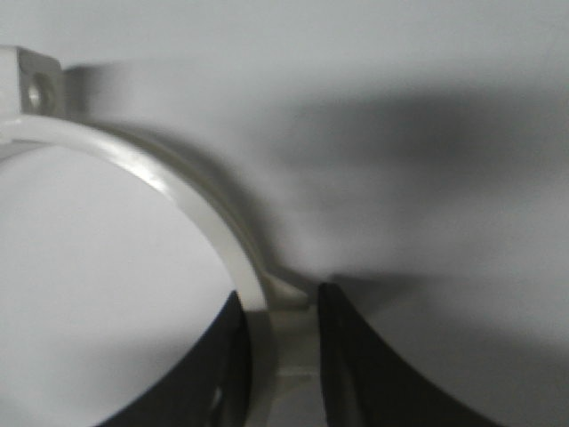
The camera sees the point at (193, 253) at a depth of 12 cm.
Seen from the camera, the point at (490, 322) lies at a depth of 13 cm.
The point at (495, 127) lies at roughly 12 cm from the camera.
Seen from the camera, the point at (362, 410) lies at a depth of 7 cm.
From the viewpoint of this photo, the point at (273, 328) is 11 cm away.
The distance from the camera to the point at (164, 249) is 12 cm.
The distance from the camera to the point at (500, 206) comes out to 13 cm.
Taking depth into account, the point at (495, 127) and the point at (490, 322) are 6 cm apart.
